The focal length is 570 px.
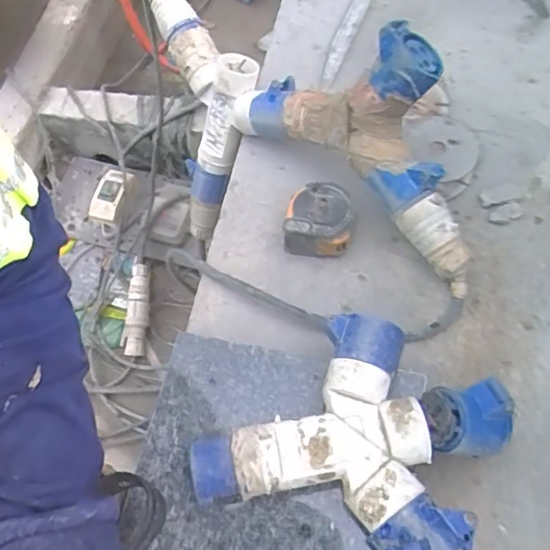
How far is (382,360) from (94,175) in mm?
1199

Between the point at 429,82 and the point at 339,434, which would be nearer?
the point at 339,434

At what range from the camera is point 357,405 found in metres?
0.432

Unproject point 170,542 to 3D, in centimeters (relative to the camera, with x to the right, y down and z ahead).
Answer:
(-8.0, 20.4, 43.7)

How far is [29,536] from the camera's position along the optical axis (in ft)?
0.915

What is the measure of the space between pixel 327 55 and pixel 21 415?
1.837ft

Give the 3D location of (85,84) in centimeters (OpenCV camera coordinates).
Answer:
(-50.6, -50.8, 148.3)

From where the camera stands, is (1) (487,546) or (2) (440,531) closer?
(2) (440,531)

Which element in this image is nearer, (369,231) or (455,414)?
(455,414)

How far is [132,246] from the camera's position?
4.506 ft

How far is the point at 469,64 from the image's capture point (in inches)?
25.75

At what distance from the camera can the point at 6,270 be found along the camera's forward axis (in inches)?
12.55

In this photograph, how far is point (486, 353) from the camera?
1.681 ft

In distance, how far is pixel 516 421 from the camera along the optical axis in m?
0.481

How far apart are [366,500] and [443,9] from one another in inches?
22.24

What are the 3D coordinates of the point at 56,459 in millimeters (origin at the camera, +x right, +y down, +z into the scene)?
(-119, 100, 307)

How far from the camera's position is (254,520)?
44.0cm

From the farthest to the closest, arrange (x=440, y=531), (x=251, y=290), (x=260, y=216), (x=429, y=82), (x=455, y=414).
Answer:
(x=260, y=216) > (x=251, y=290) > (x=429, y=82) > (x=455, y=414) > (x=440, y=531)

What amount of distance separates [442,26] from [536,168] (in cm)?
21.2

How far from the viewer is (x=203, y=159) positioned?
69.6cm

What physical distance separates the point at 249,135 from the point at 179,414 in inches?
12.65

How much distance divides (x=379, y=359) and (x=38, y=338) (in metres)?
0.246

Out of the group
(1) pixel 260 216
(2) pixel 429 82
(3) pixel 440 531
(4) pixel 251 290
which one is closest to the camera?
(3) pixel 440 531
